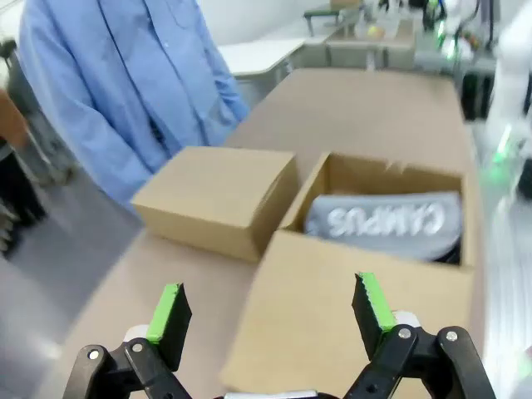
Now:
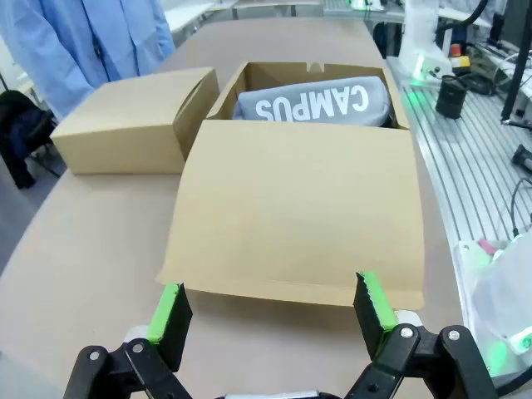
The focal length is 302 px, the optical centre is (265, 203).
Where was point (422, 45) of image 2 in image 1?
[509, 120]
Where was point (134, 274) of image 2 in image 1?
[196, 355]
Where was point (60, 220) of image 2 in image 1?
[135, 282]
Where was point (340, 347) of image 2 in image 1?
out of view
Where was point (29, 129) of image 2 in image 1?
hidden
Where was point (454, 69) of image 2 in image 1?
out of view
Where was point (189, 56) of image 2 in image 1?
[276, 113]
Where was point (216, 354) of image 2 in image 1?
out of view
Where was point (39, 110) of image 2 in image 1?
hidden
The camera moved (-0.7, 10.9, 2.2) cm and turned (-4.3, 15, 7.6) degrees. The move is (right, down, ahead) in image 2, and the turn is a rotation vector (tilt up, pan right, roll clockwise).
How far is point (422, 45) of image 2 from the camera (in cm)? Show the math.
Same point in image 1: (509, 120)
Lens distortion: too large to triangulate
Depth by eye ≈ 77.1 cm
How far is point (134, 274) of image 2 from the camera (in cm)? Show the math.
Same point in image 1: (196, 355)
Lens distortion: too large to triangulate
Depth by eye ≈ 31.4 cm
